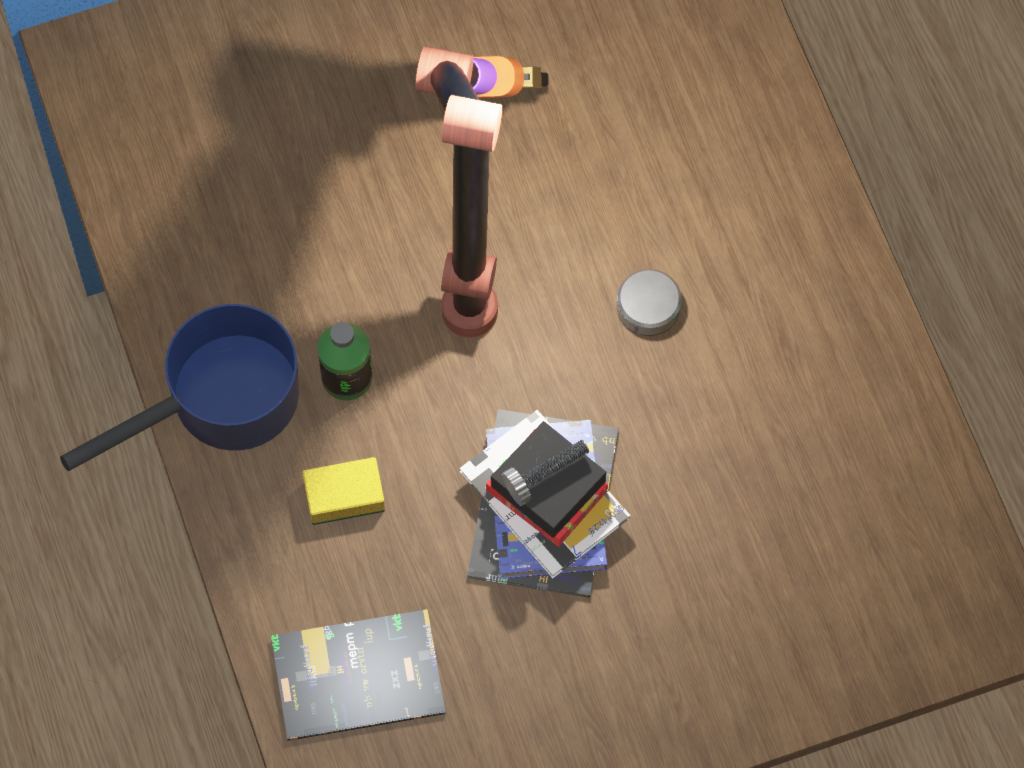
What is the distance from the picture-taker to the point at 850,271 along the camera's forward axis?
14.141 feet

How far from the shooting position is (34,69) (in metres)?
4.422

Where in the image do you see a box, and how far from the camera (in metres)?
(554, 489), 4.075 metres

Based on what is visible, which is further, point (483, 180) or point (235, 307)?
point (235, 307)

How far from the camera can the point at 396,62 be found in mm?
4428

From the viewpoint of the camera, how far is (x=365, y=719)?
4.060 metres

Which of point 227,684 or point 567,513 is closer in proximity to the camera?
point 567,513

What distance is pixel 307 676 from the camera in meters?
4.081

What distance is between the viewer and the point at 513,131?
4.388m

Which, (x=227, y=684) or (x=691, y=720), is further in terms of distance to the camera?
(x=227, y=684)

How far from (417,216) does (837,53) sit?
1336 millimetres

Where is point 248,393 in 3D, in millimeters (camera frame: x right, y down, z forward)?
(-346, 12, 4235)

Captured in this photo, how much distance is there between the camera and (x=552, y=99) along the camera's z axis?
14.460 ft

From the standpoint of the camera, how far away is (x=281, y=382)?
424.1 cm

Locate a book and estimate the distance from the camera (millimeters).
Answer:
(357, 675), 4082 millimeters

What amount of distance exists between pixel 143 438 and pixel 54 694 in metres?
0.443

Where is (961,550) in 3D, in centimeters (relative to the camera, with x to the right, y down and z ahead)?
(57.9, 21.4, 415.9)

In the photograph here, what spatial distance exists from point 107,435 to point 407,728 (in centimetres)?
53.1

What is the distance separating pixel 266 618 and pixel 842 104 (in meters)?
1.730
